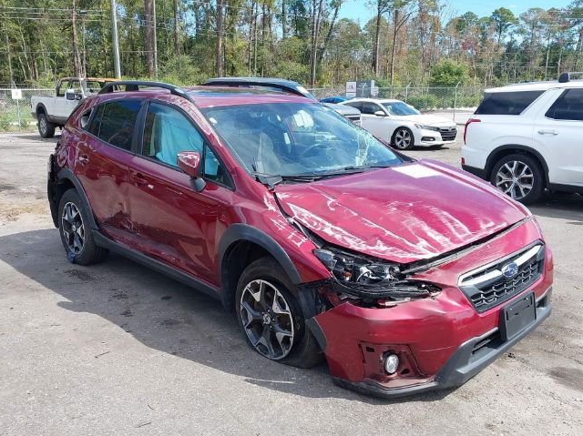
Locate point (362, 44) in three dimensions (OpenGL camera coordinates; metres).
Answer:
(8.53, 21.06, -72.05)

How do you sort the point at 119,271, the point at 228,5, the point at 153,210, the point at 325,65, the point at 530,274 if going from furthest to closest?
the point at 325,65 > the point at 228,5 > the point at 119,271 > the point at 153,210 > the point at 530,274

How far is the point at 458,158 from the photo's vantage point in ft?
50.4

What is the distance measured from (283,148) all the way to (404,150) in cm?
1379

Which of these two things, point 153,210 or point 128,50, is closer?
point 153,210

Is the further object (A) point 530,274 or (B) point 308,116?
(B) point 308,116

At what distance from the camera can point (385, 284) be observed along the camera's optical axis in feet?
10.3

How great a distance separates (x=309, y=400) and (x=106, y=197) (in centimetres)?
293

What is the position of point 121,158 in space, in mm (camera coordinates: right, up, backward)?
(-1479, 515, -5067)

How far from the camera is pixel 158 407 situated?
10.8ft

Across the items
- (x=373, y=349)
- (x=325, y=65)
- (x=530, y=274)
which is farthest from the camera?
(x=325, y=65)

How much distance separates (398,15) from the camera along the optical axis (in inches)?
2759

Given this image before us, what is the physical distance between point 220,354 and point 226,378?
340 millimetres

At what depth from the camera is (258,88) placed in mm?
5572

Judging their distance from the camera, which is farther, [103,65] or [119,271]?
[103,65]

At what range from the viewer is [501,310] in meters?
3.33

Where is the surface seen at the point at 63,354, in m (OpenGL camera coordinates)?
(-1.57, -0.94, -3.94)

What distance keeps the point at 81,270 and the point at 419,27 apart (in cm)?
7887

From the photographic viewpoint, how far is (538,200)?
362 inches

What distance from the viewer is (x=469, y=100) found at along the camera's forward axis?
4812cm

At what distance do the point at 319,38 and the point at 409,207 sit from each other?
65.1 m

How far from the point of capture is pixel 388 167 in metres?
4.56

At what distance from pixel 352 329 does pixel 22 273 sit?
157 inches
